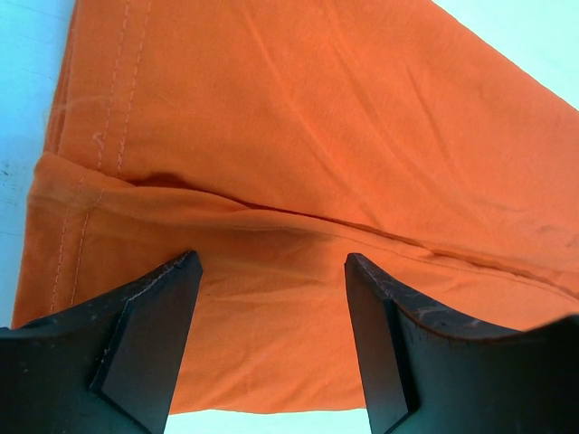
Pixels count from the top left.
Query: Is the gap between the fingertips and the orange cloth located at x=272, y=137 smaller than 2 centimeters?
[a] Yes [b] No
Result: [b] No
